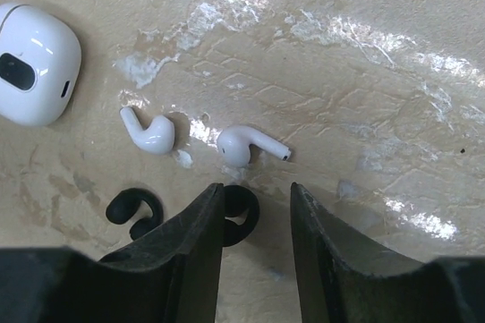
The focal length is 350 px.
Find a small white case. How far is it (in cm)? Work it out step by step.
Position in the image: (28, 52)
Endpoints: (8, 118), (43, 12)
Span in pixels = √((43 − 8)² + (118 − 12)²) = 112 px
Physical span ≈ 5.1 cm
Distance = focal length × physical span / span in pixels = 350 × 5.1 / 112 = 15.9 cm
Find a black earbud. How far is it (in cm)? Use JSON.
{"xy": [122, 208], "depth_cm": 17.0}
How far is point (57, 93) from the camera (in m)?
0.160
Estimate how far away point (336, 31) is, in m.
0.144
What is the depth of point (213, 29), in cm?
15.5
